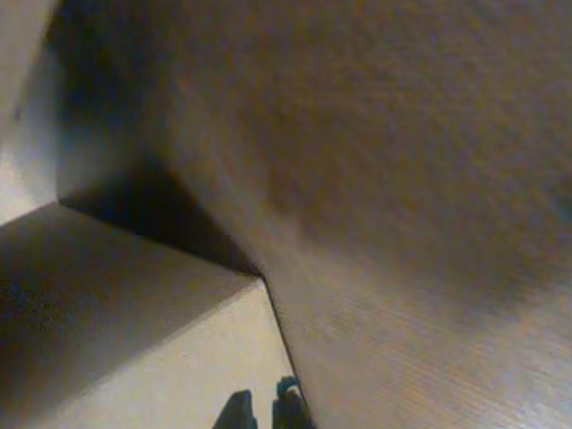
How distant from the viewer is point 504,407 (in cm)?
10.1

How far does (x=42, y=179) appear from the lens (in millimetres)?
303

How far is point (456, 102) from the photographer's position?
0.261ft

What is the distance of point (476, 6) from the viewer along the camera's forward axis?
0.071 m

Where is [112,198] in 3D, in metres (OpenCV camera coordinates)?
(-0.069, -0.006, 0.220)

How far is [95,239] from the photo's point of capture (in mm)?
220

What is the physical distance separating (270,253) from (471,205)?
0.065m

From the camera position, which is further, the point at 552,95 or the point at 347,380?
the point at 347,380

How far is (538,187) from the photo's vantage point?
76 millimetres

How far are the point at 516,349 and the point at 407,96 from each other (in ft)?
0.148

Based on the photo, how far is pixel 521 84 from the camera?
0.233ft

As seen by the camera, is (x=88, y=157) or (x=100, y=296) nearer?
(x=100, y=296)

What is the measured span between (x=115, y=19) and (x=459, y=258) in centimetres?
11.1

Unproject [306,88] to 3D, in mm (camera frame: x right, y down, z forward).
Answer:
(4, -23, 102)

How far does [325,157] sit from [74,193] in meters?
0.190

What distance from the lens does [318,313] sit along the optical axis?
0.448ft

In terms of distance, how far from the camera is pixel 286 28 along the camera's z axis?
0.327 ft

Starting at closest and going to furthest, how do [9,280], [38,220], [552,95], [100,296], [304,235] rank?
[552,95], [304,235], [100,296], [9,280], [38,220]

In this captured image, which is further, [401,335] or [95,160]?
[95,160]

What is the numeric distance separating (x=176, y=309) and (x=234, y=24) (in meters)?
0.073

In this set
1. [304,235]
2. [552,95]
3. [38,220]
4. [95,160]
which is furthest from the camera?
[38,220]

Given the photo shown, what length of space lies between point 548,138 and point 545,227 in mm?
13

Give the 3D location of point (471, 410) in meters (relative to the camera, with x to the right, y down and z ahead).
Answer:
(0.036, 0.038, 0.109)
